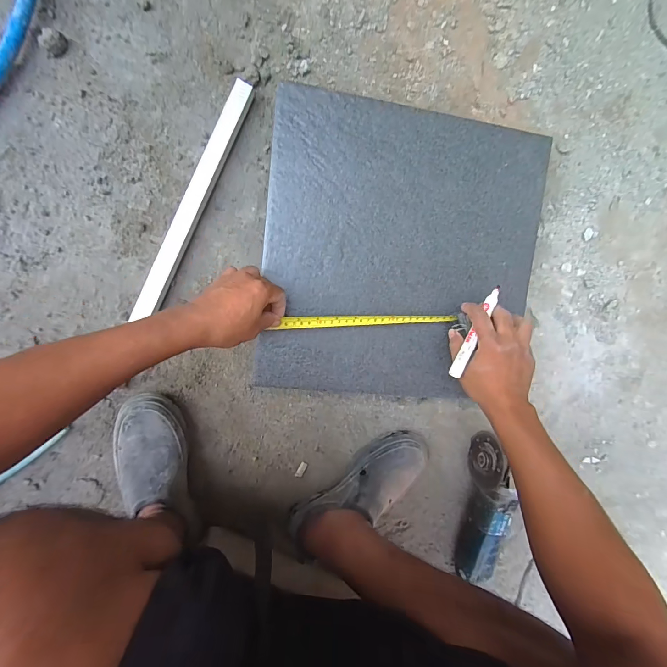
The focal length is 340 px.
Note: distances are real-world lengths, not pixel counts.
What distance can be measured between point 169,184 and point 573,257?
2.220 ft

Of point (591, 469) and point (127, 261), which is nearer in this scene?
point (127, 261)

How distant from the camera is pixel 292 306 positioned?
1.538 feet

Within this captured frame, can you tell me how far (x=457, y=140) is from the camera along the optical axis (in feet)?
1.585

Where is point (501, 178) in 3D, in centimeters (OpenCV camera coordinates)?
(24.6, -22.6, 50.0)

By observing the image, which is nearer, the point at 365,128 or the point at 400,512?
the point at 365,128

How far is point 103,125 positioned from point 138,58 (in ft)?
0.366

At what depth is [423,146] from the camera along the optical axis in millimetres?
476

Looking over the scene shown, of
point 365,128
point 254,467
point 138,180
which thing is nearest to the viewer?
point 365,128

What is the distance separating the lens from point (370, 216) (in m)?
0.472

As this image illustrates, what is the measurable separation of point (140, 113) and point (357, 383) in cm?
50.5

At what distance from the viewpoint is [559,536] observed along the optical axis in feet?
1.096

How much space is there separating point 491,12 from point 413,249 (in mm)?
442

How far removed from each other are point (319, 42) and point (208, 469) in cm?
70.1

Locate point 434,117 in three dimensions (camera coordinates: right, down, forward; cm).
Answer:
(14.1, -30.1, 47.8)

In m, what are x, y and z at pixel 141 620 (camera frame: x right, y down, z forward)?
(-0.106, 0.159, 0.189)

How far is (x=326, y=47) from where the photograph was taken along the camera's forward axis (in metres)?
0.533

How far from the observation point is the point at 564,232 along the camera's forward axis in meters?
0.585

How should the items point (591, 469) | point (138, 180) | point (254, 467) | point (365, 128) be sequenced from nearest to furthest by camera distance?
point (365, 128) < point (138, 180) < point (254, 467) < point (591, 469)

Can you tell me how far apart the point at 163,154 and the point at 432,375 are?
1.706 ft

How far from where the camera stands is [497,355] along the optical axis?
42.1cm

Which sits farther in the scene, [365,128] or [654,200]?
[654,200]

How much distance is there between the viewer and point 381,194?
1.551ft
